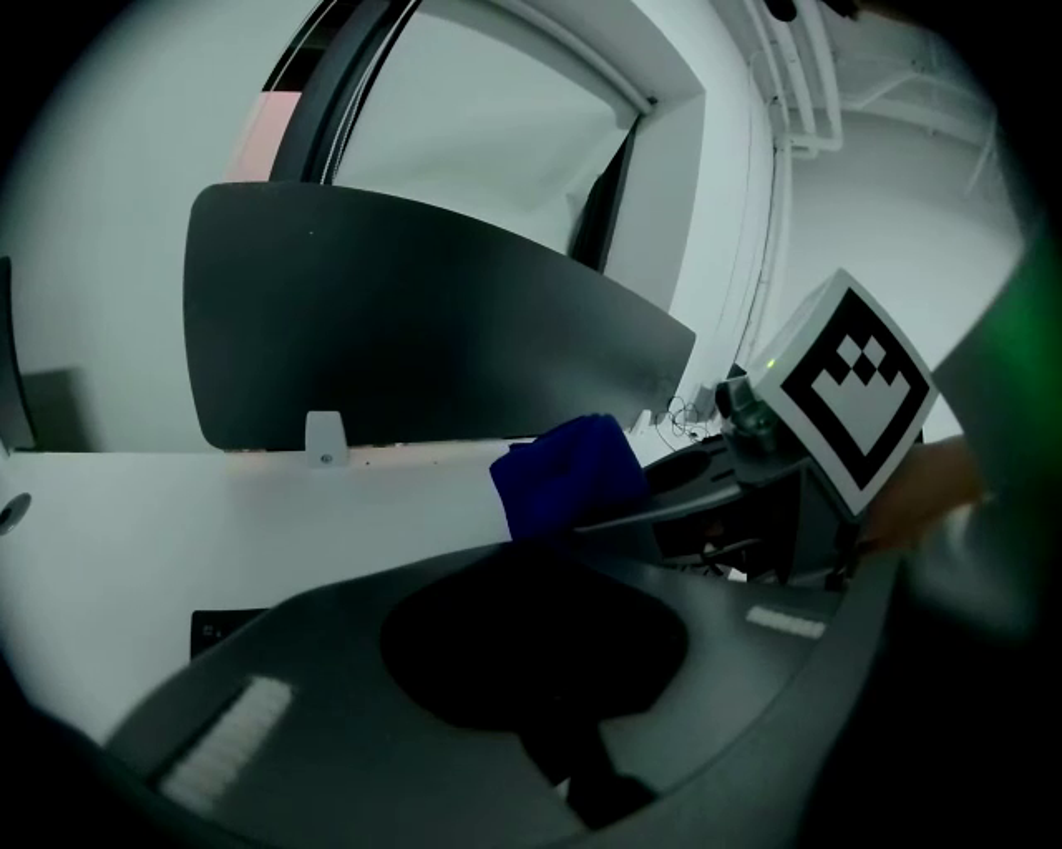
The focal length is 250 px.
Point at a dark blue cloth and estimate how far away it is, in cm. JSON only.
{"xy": [581, 470], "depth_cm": 12.5}
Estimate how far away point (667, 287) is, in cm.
52.2
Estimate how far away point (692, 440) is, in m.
0.588
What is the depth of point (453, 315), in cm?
22.7
